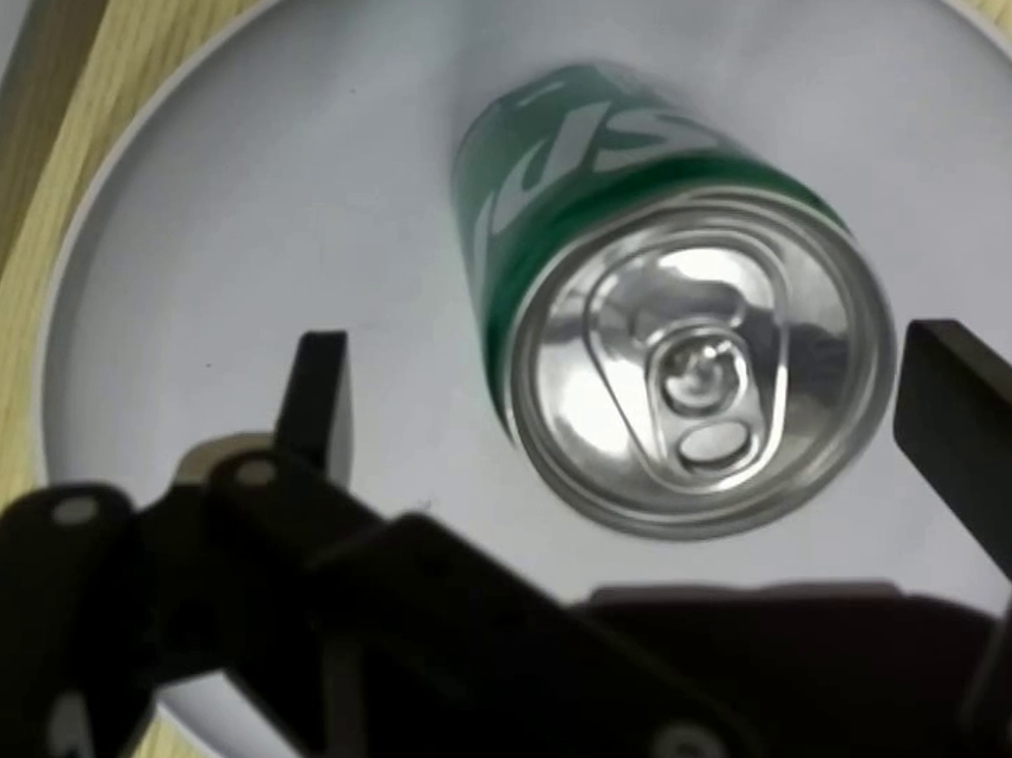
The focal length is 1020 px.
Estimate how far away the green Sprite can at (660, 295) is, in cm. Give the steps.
Actual size ≈ 5.1 cm
Opposite edges: (488, 382), (830, 211)
Apparent size = √((830 − 488)² + (382 − 211)²) = 382 px
Depth = focal length × actual size / apparent size = 1020 × 5.1 / 382 = 13.6 cm
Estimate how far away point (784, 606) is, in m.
0.09
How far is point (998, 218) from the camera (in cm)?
23.9
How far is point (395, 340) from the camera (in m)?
0.25
